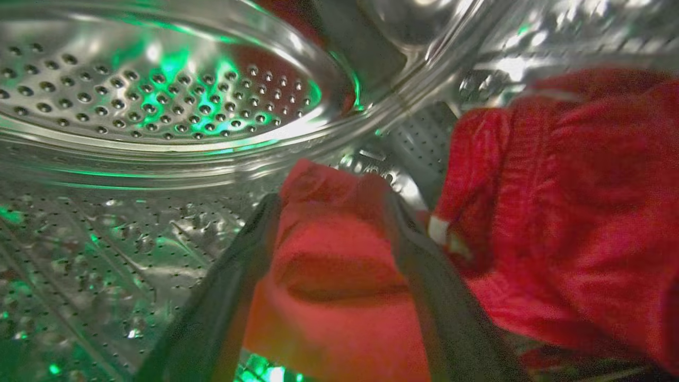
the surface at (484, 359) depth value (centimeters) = 5.1
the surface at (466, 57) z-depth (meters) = 0.264
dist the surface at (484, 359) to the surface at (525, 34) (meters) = 0.288
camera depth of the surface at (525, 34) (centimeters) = 23.2
